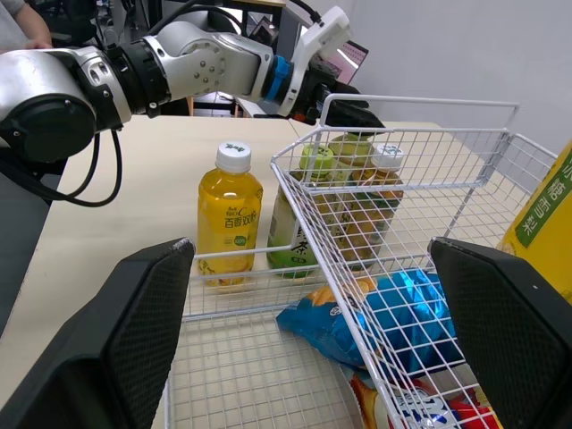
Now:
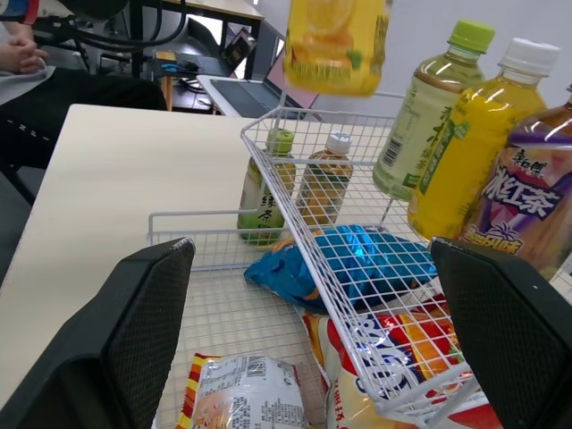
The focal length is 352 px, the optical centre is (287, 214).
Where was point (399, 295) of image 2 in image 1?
hidden
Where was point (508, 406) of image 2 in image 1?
on the gripper
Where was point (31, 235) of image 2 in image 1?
[37, 277]
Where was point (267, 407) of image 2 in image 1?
out of view
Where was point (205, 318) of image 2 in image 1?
[233, 381]
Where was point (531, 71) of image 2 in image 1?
out of view
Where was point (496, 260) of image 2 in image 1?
on the gripper
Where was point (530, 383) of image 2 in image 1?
on the gripper
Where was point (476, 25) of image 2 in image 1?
out of view
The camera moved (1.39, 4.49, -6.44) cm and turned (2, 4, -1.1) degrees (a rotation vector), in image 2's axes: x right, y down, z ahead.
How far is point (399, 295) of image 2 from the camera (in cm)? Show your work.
Same point in image 1: hidden, so can't triangulate
Estimated depth ≈ 33.6 cm
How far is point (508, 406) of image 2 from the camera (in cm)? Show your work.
Same point in image 1: it moves with the camera, so can't triangulate
Estimated depth ≈ 6.9 cm
